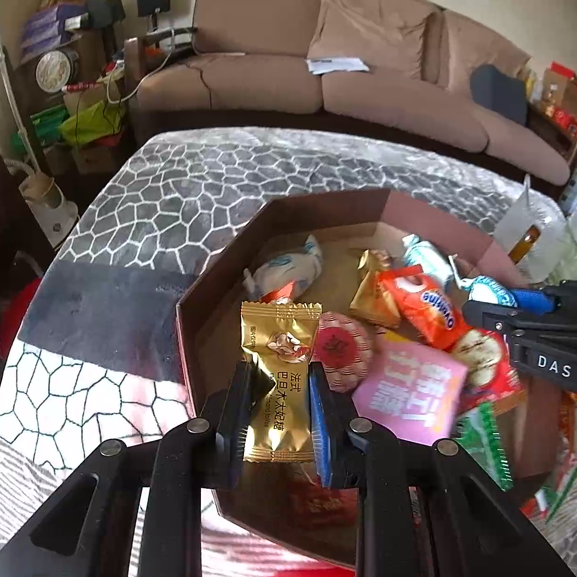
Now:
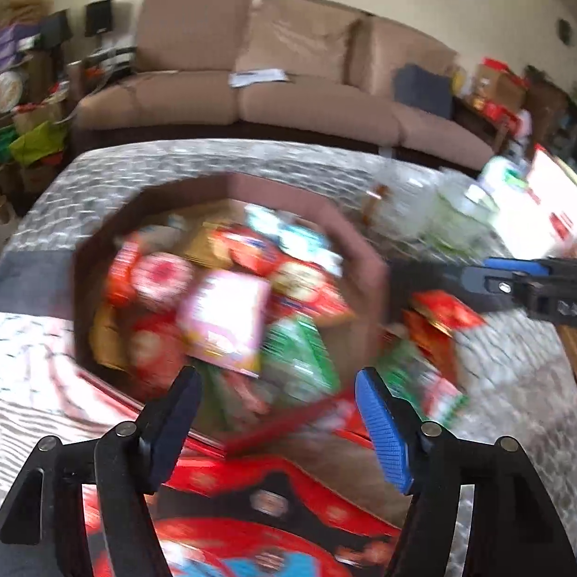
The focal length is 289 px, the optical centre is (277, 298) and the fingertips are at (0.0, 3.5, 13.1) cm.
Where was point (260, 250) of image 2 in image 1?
[438, 311]
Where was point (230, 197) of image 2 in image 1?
[381, 220]
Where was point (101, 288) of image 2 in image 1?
[226, 344]
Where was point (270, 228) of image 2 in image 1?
[439, 272]
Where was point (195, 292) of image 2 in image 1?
[381, 374]
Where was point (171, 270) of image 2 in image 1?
[349, 344]
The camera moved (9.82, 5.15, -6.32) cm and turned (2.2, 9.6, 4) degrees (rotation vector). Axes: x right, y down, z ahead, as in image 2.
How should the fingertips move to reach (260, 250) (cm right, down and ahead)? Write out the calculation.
Match in image 1: (438, 311)
Lens distortion: too large to triangulate
Depth by eye: about 25.6 cm
Right of the camera = (x - centre x) * depth / focal length = (260 - 277) * 25.6 / 289 = -1.5 cm
Down from the camera = (y - centre y) * depth / focal length = (250 - 298) * 25.6 / 289 = -4.3 cm
From the fingertips = (right, down, depth) - fingertips = (-1.5, -4.3, 25.6) - (0.0, 3.5, 13.1) = (-1.5, -7.8, 12.5) cm
Between the fingers? no
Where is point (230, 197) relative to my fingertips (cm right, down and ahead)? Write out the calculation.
Match in image 1: (381, 220)
Lens distortion: too large to triangulate
Depth by eye: about 32.1 cm
Right of the camera: about -5.5 cm
Down from the camera: about -11.9 cm
From the fingertips = (right, down, depth) - fingertips = (-5.5, -11.9, 32.1) - (0.0, 3.5, 13.1) = (-5.5, -15.4, 19.0) cm
Between the fingers? no
